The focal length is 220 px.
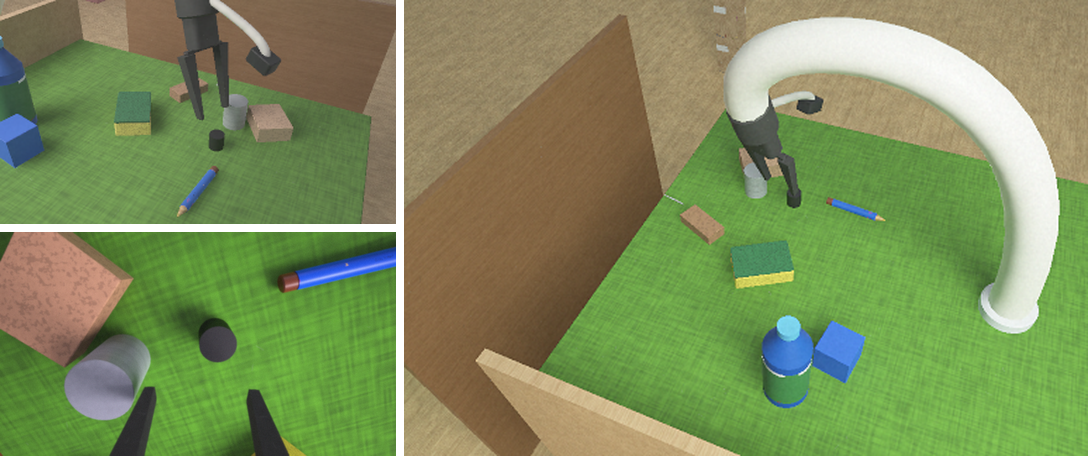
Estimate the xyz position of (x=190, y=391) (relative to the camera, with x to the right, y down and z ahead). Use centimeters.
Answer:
(-0.7, 4.5, 20.8)

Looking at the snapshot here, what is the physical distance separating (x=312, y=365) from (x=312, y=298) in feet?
0.20

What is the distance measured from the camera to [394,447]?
23.5 centimetres

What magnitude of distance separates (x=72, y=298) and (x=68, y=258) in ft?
0.08

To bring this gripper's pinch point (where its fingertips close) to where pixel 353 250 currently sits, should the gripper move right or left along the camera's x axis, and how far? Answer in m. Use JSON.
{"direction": "right", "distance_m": 0.119}

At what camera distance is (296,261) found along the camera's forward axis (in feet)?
0.56

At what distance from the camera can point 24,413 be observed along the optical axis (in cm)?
21.3

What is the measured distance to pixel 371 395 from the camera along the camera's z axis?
0.21 meters

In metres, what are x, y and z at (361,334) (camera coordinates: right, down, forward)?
(0.145, -0.009, 0.192)

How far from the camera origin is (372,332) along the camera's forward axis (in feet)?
0.63

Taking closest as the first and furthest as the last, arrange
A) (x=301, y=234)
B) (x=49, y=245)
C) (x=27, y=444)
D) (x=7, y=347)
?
(x=49, y=245) → (x=301, y=234) → (x=7, y=347) → (x=27, y=444)

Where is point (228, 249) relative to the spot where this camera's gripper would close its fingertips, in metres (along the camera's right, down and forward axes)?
(0.021, -0.106, 0.025)

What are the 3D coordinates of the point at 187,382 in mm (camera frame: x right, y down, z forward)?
(-9, 36, 205)

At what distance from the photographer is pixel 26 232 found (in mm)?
133

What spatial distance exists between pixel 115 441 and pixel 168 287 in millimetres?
167

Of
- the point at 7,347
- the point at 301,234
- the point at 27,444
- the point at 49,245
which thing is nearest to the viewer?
the point at 49,245

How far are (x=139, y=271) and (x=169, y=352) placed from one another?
7.1cm

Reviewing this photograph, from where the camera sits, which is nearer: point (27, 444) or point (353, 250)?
point (353, 250)

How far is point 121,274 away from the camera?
0.16m

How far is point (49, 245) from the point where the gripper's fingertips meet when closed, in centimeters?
13.4

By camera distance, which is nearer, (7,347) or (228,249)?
(228,249)

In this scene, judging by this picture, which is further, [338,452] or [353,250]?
[338,452]

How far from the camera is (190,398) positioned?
0.21 m

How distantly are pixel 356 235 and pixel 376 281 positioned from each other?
1.65 inches

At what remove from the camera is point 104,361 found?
0.14m

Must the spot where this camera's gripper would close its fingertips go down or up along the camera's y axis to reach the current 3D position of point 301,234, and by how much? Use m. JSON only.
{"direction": "up", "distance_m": 0.116}

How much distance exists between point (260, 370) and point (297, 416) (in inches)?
2.65
